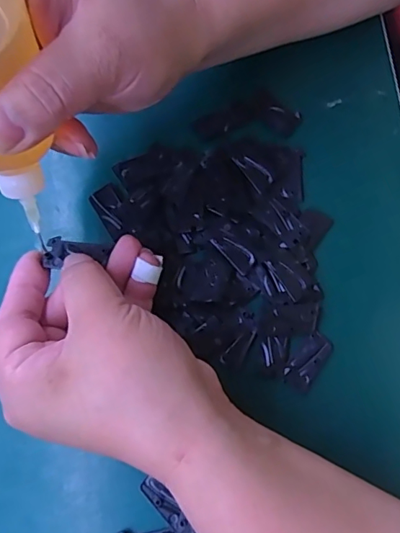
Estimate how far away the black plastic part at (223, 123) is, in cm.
30.1
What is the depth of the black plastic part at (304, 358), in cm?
27.6
